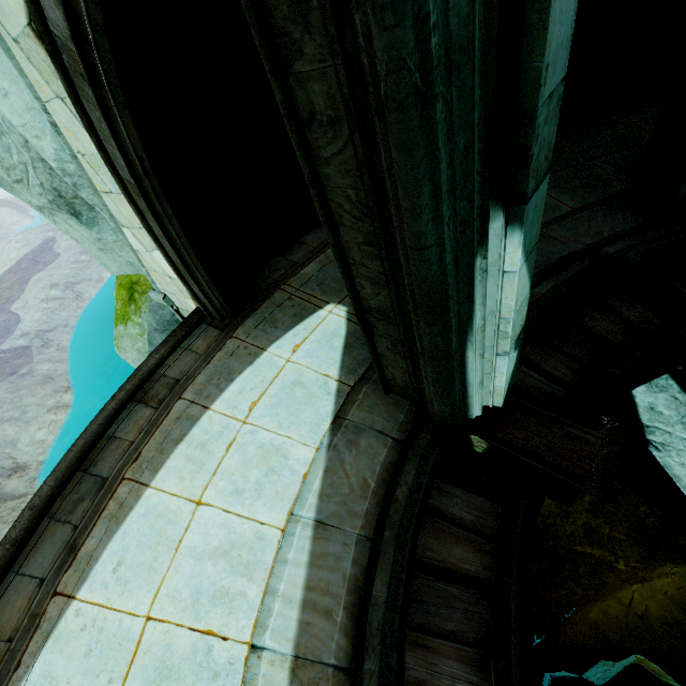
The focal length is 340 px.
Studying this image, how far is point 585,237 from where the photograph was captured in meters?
3.93

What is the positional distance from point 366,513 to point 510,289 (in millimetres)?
1975

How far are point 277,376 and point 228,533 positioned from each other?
1592 mm

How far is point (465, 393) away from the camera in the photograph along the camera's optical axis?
2.71m

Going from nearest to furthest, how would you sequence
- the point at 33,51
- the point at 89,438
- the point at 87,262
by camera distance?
1. the point at 33,51
2. the point at 89,438
3. the point at 87,262

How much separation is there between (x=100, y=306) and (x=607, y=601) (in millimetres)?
48048

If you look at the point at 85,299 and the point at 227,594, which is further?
the point at 85,299

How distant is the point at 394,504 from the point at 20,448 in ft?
113

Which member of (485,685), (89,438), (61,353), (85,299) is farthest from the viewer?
(85,299)

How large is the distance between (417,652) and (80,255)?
56644 millimetres

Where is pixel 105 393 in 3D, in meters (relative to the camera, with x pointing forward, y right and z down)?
(29.67, -20.54, 4.40)

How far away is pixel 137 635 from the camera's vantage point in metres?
2.62

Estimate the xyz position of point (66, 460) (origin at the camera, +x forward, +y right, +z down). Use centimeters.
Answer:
(387, -312, 133)

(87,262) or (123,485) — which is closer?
(123,485)

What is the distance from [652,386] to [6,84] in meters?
7.69

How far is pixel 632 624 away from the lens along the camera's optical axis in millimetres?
8531

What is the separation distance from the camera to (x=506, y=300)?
2086mm

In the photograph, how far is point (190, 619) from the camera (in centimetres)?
259

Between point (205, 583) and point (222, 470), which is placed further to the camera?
point (222, 470)

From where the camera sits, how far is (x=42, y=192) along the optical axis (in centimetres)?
488

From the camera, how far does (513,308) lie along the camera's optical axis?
2.11m

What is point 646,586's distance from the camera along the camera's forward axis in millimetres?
8867

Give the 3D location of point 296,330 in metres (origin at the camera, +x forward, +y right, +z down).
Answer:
(4.30, -0.58, -0.15)
